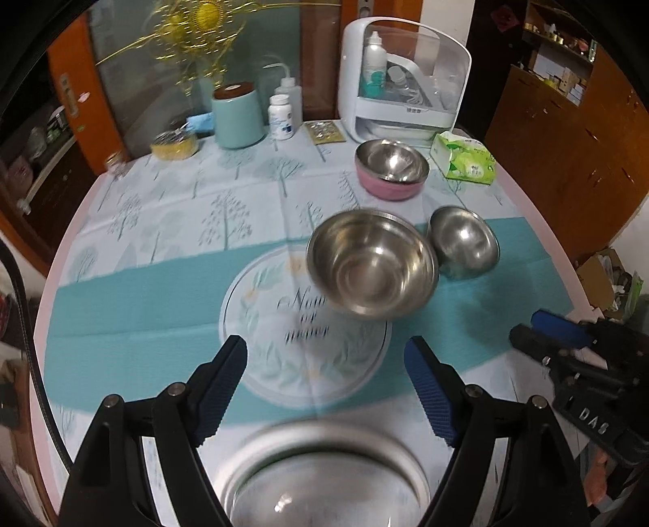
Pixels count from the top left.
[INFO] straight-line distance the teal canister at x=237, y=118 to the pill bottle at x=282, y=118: 9.4 cm.
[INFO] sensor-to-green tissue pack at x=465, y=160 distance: 41.1 cm.
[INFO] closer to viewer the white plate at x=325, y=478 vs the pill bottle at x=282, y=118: The white plate.
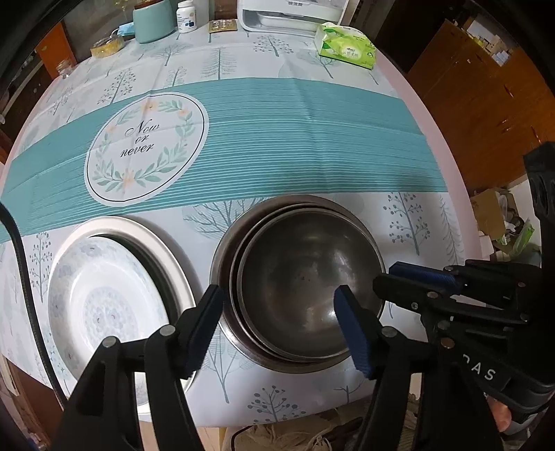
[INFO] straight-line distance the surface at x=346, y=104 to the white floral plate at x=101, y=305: 44.6 cm.
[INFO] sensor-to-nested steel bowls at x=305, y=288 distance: 15.5 cm.
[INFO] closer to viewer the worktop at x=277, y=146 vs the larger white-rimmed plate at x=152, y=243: The larger white-rimmed plate.
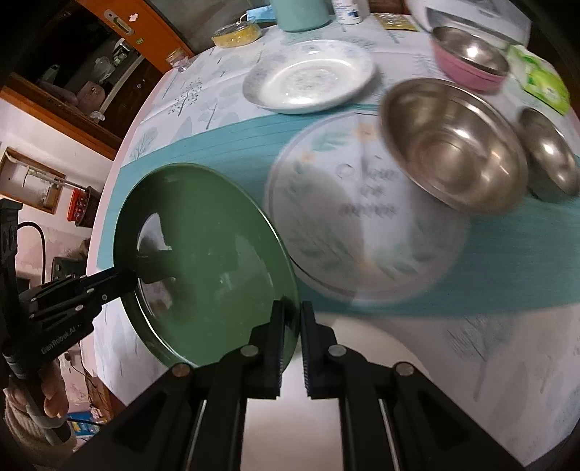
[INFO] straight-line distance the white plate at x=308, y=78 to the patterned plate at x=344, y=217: 22.0 cm.
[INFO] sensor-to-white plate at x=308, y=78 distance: 24.3 cm.
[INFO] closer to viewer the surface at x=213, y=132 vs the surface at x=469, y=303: The surface at x=469, y=303.
